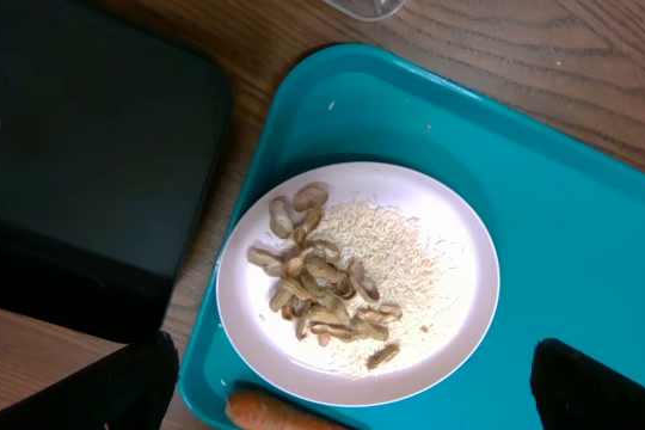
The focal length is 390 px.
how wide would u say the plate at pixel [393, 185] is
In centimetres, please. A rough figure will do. 18 centimetres.
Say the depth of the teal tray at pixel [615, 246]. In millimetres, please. 275 millimetres.
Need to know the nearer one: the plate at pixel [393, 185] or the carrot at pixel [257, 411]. The plate.
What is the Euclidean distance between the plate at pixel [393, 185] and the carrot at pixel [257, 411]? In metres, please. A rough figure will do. 0.20 metres.
